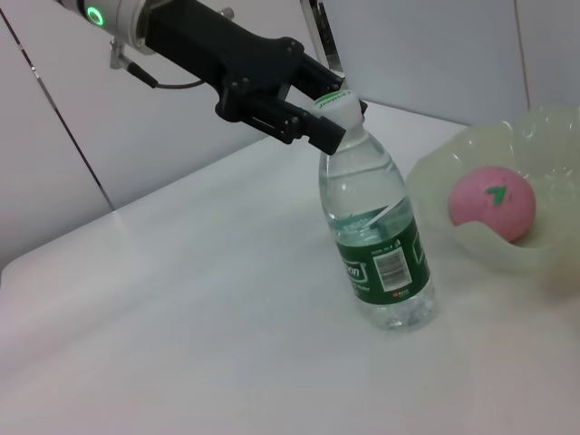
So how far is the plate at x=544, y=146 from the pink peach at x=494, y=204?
About 0.132 m
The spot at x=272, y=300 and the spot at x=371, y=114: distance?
About 0.437 m
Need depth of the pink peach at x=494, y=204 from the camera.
About 0.440 m
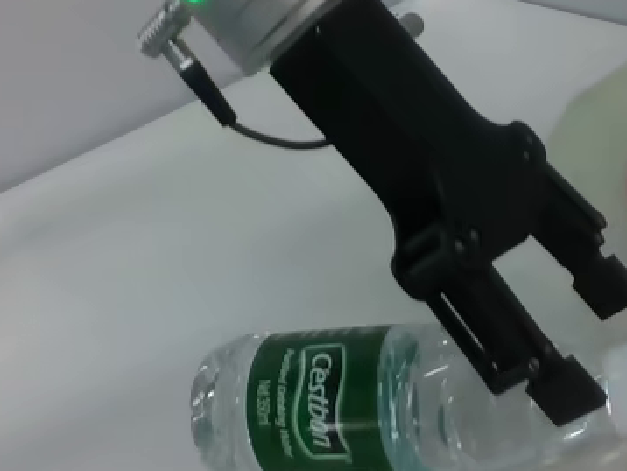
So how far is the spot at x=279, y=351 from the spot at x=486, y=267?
About 0.115 m
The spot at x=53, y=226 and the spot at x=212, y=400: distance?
About 0.381 m
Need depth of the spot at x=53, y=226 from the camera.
About 0.763 m
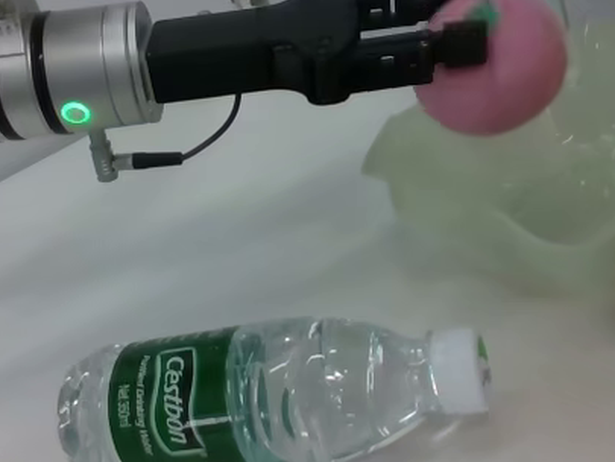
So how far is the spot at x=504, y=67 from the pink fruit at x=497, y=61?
About 0.004 m
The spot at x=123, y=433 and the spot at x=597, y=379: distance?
About 0.194 m
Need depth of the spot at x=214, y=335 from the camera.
About 0.388 m
